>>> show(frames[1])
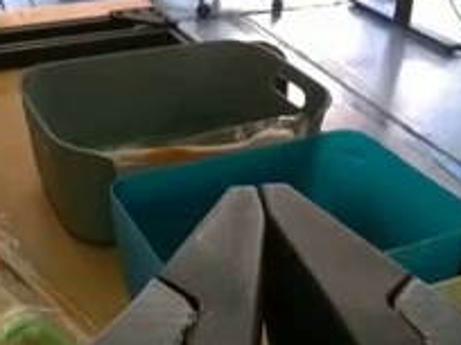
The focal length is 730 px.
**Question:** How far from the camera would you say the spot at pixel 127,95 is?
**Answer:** The spot at pixel 127,95 sits about 57.9 centimetres away.

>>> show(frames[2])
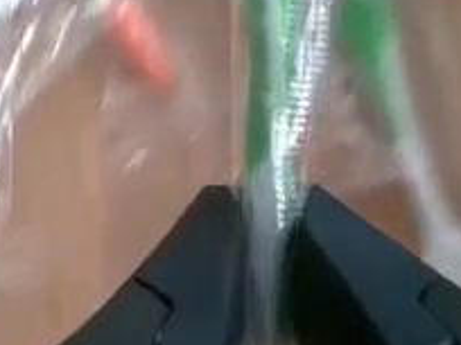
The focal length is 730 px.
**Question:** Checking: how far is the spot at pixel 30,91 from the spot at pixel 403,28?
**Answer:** Roughly 9.4 centimetres in a straight line.

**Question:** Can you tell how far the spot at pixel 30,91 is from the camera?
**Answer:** Roughly 14.9 centimetres from the viewpoint.

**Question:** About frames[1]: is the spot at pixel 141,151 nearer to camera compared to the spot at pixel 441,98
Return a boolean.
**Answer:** True

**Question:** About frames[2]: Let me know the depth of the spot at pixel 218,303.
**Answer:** Looks like 7.0 centimetres.

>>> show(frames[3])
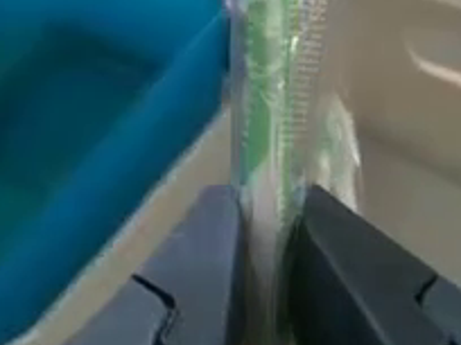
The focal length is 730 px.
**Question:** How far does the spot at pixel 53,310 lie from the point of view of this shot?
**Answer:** It's 20.0 centimetres away.

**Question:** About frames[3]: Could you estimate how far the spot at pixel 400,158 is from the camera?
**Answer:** 28.0 centimetres or so.

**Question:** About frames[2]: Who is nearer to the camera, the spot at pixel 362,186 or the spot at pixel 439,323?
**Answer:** It's the spot at pixel 439,323.

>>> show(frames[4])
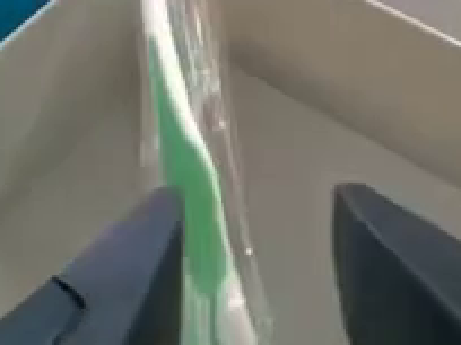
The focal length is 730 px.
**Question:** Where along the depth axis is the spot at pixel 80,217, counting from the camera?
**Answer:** Roughly 20.2 centimetres from the viewpoint.

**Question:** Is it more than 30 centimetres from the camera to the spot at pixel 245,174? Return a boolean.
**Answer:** False

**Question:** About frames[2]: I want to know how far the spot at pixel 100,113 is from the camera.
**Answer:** It's 15.8 centimetres away.

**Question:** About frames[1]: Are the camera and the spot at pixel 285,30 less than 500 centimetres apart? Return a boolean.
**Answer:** True

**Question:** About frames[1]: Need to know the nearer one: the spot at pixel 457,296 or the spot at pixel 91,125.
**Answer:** The spot at pixel 457,296 is in front.

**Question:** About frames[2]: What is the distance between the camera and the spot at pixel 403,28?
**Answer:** Its depth is about 18.5 centimetres.

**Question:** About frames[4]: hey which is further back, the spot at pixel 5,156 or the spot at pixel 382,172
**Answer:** That would be the spot at pixel 382,172.

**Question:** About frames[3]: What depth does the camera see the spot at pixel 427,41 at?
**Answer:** Looks like 23.9 centimetres.

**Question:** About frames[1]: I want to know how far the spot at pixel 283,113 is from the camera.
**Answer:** The depth is 58.2 centimetres.

